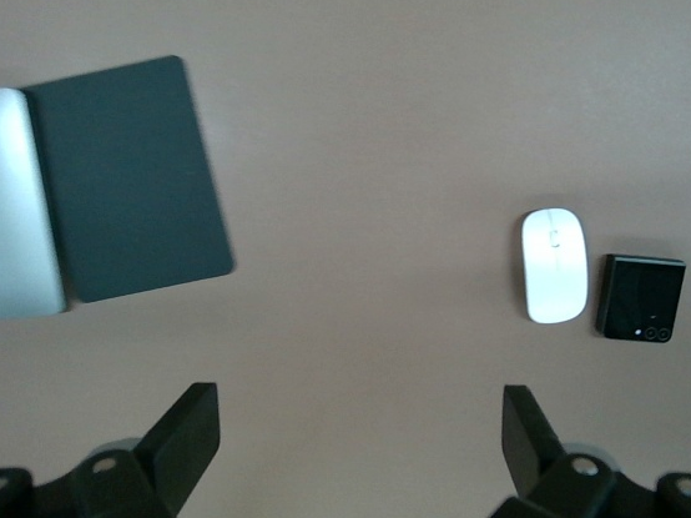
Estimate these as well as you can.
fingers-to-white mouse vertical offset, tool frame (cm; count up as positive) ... 1.9
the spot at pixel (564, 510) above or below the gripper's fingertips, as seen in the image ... below
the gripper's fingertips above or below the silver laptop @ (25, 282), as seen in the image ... below
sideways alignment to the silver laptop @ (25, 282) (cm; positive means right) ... -33.5
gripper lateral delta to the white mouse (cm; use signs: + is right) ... 16.3
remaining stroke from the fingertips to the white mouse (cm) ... 29.1
